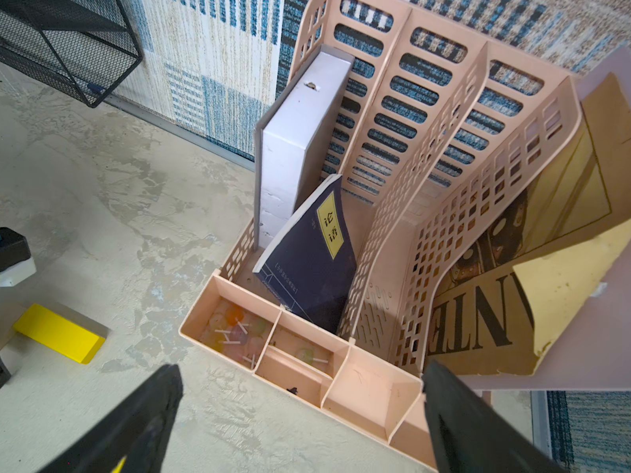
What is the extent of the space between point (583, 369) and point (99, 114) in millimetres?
694

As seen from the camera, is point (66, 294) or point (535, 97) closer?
point (535, 97)

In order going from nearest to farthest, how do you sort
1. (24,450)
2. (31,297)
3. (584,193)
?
1. (584,193)
2. (24,450)
3. (31,297)

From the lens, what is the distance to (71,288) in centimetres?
33.0

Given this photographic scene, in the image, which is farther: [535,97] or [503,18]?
[535,97]

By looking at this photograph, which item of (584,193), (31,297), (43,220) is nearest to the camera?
(584,193)

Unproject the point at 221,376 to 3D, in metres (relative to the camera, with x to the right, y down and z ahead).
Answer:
(-0.116, 0.161, 0.324)

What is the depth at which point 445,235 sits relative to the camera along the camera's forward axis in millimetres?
375

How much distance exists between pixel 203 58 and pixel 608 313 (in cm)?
50.9

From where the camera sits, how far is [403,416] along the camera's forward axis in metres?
0.285

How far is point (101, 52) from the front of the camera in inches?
16.78

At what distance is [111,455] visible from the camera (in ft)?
0.204

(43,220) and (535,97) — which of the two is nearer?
(535,97)

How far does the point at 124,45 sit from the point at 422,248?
0.575m

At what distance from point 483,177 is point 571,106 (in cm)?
10.8

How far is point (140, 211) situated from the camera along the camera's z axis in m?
0.399

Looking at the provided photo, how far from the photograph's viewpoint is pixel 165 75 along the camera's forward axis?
1.450 ft

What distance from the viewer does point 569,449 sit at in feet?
1.307

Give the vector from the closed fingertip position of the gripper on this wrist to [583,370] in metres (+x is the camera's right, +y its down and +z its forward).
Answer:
(0.165, 0.025, 0.072)

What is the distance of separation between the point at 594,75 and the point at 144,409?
369mm

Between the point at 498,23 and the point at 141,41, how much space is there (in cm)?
48.8

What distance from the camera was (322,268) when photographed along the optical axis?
0.327 metres

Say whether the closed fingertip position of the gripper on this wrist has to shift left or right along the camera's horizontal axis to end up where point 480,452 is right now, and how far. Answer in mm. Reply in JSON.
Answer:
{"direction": "right", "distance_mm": 47}

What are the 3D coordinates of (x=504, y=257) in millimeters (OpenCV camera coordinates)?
(177, 18, 257)

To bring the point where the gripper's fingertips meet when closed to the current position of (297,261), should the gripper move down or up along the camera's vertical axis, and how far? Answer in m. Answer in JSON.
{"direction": "up", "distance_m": 0.026}

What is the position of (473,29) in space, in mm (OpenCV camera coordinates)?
(154, -189, 266)

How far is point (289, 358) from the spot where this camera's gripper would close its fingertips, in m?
0.208
